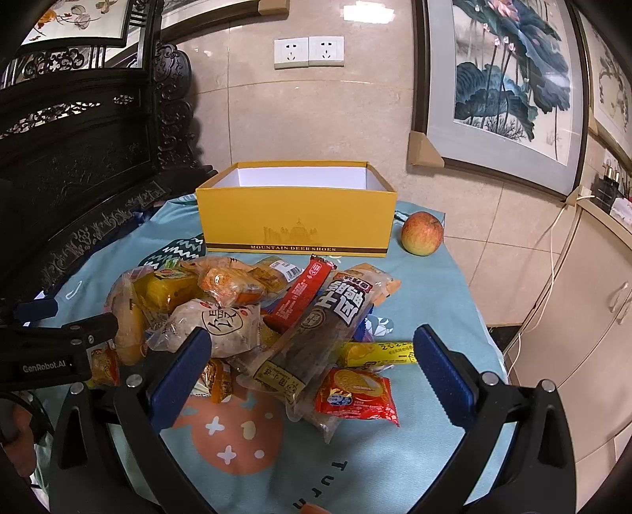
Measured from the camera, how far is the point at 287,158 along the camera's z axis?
601 millimetres

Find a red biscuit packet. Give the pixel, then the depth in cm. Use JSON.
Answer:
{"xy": [356, 392], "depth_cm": 17.4}

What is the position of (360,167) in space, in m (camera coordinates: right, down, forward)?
(0.112, -0.216, 0.541)

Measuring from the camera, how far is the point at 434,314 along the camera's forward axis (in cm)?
29.6

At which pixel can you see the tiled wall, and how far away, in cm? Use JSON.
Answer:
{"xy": [388, 99], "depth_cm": 48.3}

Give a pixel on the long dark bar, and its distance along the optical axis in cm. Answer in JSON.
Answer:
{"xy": [320, 332], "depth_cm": 20.4}

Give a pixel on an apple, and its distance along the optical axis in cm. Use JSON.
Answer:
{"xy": [422, 233], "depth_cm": 38.8}

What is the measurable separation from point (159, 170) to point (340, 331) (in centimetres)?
65.5

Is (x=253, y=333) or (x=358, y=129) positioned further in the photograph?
(x=358, y=129)

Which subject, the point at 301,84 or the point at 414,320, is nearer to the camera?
the point at 414,320

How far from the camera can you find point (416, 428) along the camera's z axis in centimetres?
16.9

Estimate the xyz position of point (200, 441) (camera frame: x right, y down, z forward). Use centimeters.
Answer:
(-10.2, 16.6, 15.7)

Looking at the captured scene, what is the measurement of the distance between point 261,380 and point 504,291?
98.8cm

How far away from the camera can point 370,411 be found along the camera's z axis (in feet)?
0.56

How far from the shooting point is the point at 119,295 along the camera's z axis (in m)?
0.19

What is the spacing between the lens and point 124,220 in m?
0.42

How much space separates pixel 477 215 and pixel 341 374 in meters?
0.67

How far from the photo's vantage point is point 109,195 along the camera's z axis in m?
0.40

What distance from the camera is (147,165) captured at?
1.707 feet

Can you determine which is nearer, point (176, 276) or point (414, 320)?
point (176, 276)

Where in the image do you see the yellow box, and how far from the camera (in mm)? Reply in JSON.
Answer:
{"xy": [296, 214], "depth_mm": 375}

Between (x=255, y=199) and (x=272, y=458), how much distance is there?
339 mm
